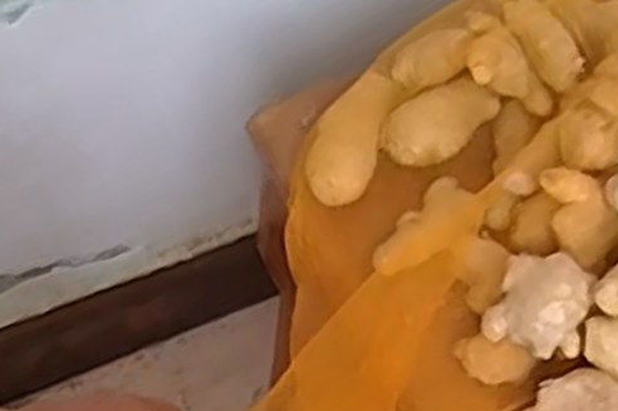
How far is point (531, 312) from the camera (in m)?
0.433
